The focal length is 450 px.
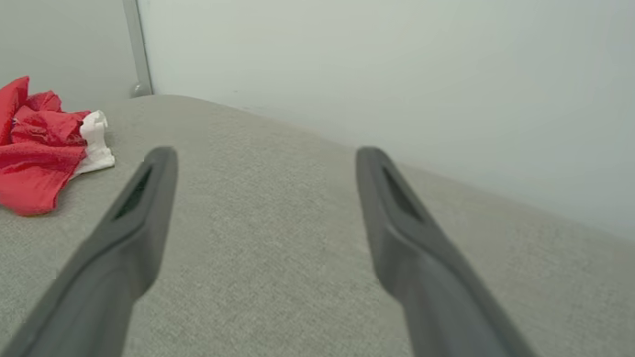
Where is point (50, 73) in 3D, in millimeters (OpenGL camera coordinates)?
(-513, 199, -790)

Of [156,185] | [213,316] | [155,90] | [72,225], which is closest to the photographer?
[156,185]

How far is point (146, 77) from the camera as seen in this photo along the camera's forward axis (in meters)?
0.962

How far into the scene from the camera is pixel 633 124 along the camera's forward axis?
0.495 m

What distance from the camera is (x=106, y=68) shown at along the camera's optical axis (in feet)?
2.883

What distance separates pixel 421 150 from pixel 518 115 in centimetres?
13.7

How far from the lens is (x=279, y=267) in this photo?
12.78 inches

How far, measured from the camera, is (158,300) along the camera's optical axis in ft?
0.960

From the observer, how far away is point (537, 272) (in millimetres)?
340

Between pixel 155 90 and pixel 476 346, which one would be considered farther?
pixel 155 90

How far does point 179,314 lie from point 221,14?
2.000 feet

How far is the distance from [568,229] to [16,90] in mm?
552

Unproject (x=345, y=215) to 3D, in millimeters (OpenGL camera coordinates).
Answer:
(22, -30, -385)

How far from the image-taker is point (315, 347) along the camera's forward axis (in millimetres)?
272

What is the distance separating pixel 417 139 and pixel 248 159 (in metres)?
0.282

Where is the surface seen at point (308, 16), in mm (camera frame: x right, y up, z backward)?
(-13, 244, -660)

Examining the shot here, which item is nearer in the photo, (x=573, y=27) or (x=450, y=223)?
(x=450, y=223)

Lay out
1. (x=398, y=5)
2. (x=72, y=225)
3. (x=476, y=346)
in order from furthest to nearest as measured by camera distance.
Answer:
(x=398, y=5), (x=72, y=225), (x=476, y=346)

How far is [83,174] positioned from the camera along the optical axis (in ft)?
1.382

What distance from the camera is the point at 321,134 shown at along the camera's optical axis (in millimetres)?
740

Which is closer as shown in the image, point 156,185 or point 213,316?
point 156,185

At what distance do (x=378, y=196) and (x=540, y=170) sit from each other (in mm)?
540

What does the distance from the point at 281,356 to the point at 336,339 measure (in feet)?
0.114
